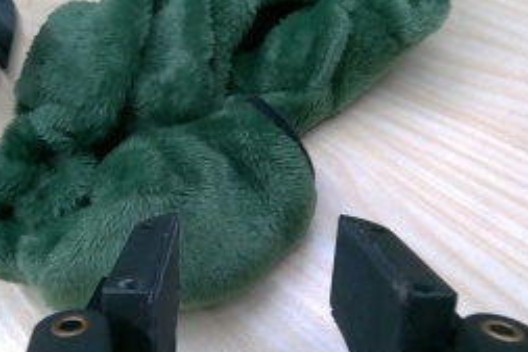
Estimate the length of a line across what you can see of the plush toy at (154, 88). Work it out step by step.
Physical span ≈ 10.5 cm
Opposite edges: (77, 2), (293, 242)
Apparent span = √((293 - 77)² + (242 - 2)²) = 323 px
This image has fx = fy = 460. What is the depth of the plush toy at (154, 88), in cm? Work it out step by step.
Depth = focal length × physical span / apparent span = 460 × 10.5 / 323 = 15.0 cm
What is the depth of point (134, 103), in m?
0.15
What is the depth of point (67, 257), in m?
0.13
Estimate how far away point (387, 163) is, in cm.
18.8
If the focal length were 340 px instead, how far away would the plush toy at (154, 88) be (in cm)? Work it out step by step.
Depth = focal length × physical span / apparent span = 340 × 10.5 / 323 = 11.1 cm
